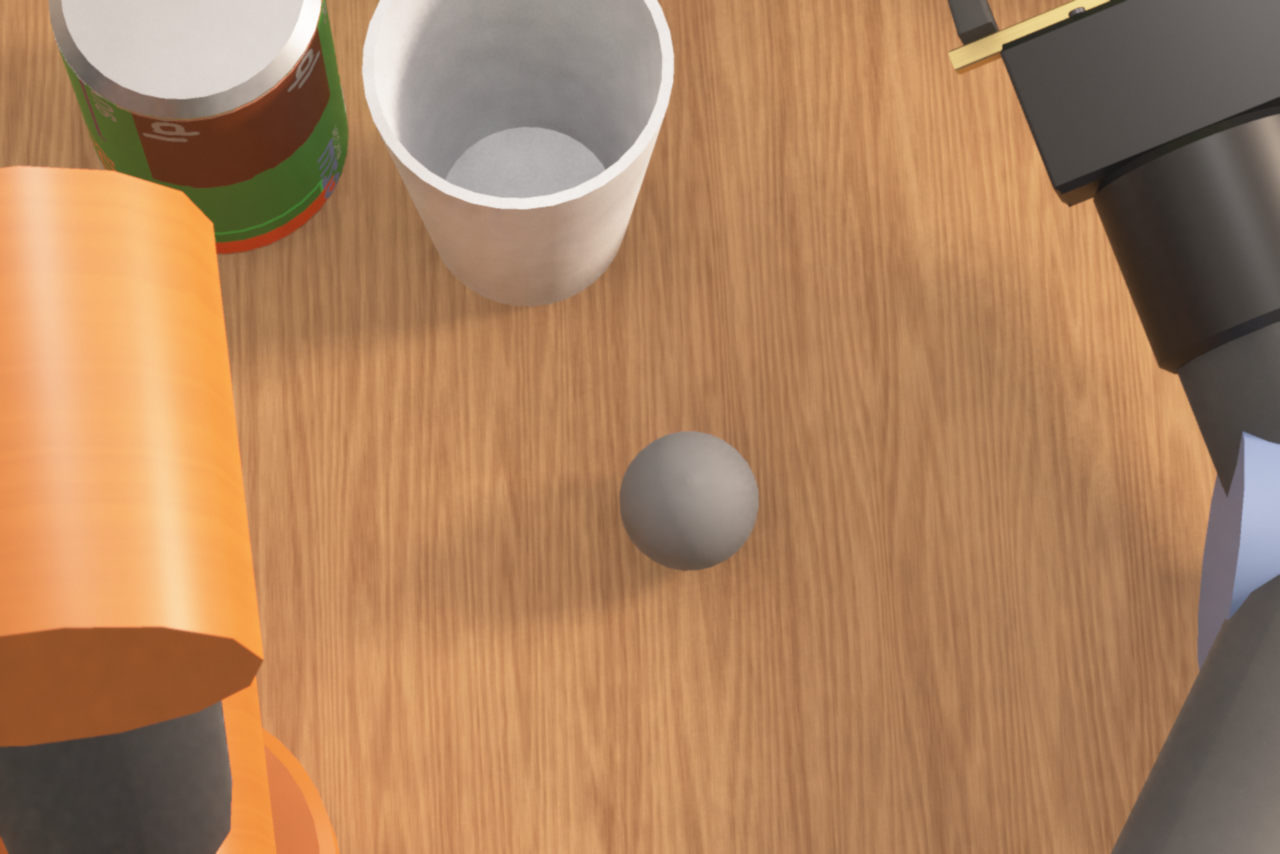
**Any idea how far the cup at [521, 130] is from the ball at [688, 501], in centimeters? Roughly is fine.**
14 cm

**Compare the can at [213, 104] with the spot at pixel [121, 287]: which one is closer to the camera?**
the spot at pixel [121, 287]

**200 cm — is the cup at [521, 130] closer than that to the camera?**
yes

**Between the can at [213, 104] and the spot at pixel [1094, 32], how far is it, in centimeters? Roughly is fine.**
24 cm

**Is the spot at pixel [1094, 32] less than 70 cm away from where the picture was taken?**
no

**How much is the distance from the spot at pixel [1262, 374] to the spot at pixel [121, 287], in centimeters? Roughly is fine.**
44 cm

